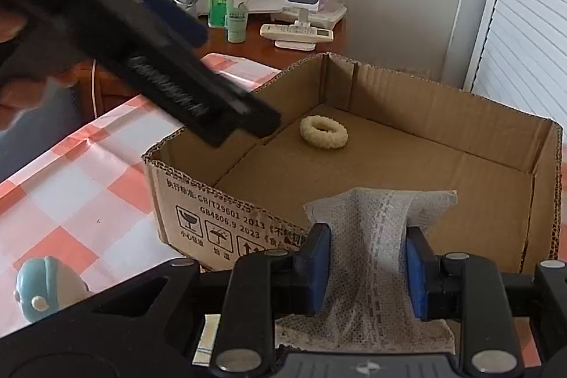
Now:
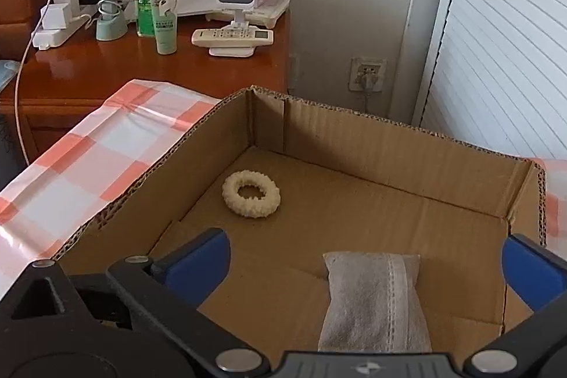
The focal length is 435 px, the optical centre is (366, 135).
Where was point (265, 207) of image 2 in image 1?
[335, 140]
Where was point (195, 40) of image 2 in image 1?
[263, 32]
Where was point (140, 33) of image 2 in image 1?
[210, 25]
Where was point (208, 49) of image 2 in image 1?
[274, 41]
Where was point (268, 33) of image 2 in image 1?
[328, 32]
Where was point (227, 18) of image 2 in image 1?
[290, 19]
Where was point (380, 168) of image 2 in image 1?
[428, 124]
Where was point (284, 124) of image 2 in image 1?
[352, 84]
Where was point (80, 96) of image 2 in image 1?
hidden
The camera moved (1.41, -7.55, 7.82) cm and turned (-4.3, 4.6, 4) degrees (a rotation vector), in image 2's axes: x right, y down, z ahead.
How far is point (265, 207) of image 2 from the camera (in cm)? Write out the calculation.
Same point in image 1: (335, 140)
Lens distortion: small
Without the rotation = (335, 140) rotated by (4.3, -4.6, -4) degrees = (299, 111)
Shift in y = 111 - 207 = -96 px
Pixels from centre = 111 - 135 = -24 px
Depth = (focal length × move down - pixels from centre × move ahead) / shift = (435 × (-7.55) - (-24) × 7.82) / (-96) = (-3284.25 - (-187.68)) / (-96) = -3096.57 / (-96) = 32.3 cm
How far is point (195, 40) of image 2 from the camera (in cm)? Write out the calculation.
Same point in image 1: (263, 32)
Lens distortion: too large to triangulate
Depth by eye ≈ 65.3 cm
